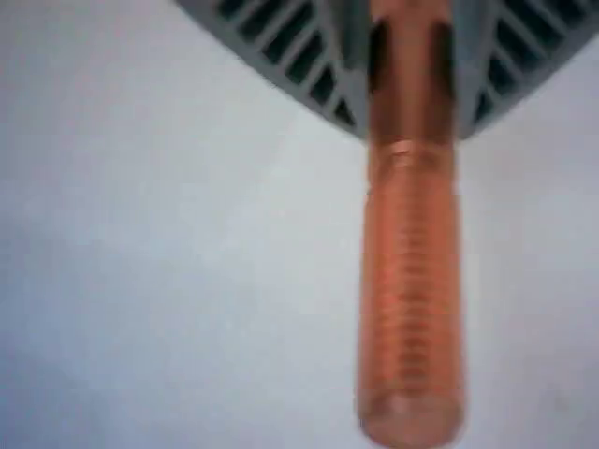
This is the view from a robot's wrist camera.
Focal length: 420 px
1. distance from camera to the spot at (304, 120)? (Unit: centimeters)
14.8 cm
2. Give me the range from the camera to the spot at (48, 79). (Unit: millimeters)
150 mm
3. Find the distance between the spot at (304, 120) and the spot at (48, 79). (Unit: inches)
3.6 in
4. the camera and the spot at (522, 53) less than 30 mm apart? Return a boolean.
false
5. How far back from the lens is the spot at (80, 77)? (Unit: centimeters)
14.9 cm
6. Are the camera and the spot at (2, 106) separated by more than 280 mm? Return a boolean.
false
